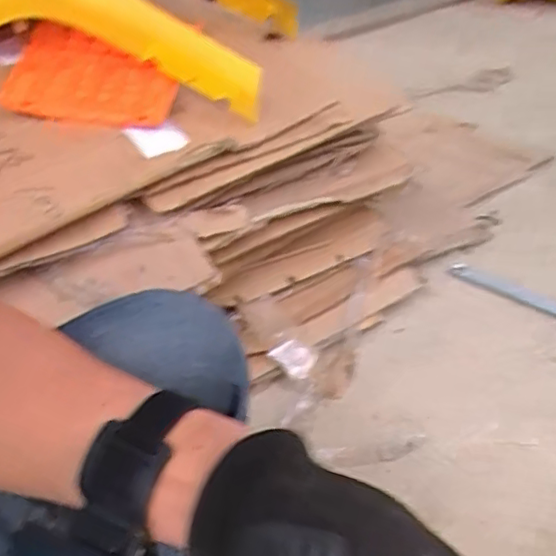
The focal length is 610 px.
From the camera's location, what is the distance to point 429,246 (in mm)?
1158

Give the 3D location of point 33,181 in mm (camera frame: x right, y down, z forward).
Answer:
(-320, -126, 791)

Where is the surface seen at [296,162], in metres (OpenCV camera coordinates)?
(0.029, -0.184, 0.982)

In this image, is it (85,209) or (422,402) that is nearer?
(85,209)

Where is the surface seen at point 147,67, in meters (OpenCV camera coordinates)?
(-0.206, -0.331, 0.964)

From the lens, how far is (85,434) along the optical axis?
0.884 feet

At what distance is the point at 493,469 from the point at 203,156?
23.32 inches

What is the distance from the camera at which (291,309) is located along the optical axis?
1043mm

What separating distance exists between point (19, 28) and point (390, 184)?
657 mm

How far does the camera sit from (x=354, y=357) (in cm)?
100.2

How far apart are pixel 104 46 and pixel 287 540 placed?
0.962 m

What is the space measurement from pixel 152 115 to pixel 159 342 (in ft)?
2.230

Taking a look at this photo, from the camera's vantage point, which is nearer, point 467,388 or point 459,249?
point 467,388

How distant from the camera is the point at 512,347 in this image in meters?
1.018

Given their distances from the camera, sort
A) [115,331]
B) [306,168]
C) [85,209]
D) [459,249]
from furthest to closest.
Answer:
[459,249]
[306,168]
[85,209]
[115,331]

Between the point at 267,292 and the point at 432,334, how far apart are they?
28.4cm

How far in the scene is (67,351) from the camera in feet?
1.000

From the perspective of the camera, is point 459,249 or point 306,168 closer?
point 306,168

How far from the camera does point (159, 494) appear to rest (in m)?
0.258

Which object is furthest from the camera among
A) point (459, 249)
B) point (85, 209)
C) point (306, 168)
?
point (459, 249)

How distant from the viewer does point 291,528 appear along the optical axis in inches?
8.05

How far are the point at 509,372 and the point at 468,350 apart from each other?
70 millimetres

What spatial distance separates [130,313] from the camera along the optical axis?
361 millimetres
